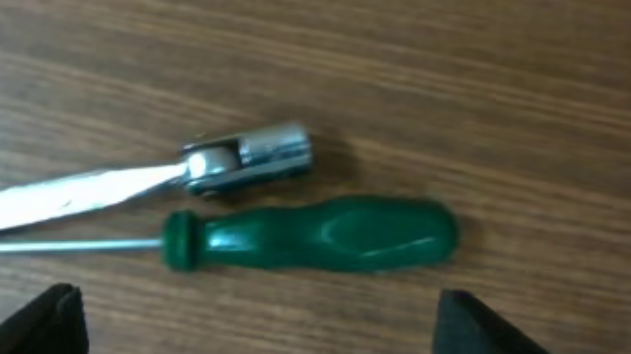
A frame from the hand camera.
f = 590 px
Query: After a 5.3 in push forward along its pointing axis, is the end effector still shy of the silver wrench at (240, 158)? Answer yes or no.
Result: No.
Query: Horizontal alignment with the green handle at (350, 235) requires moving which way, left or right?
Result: Right.
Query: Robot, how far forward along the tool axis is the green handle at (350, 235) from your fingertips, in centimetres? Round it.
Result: Approximately 5 cm.
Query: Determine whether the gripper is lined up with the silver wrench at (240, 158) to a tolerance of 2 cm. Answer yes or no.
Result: Yes.
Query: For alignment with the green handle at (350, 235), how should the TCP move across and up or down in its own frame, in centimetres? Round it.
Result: Right 2 cm, then down 2 cm.
